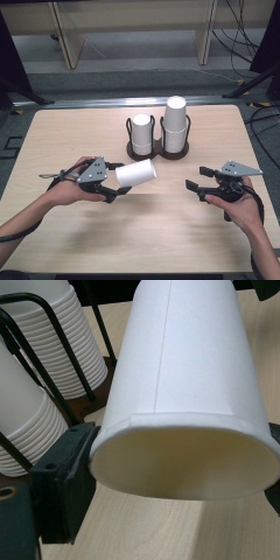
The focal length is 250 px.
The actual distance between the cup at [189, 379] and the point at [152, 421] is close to 0.6 inches.
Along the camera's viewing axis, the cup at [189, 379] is 2.5 inches out.
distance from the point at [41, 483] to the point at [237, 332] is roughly 2.9 inches
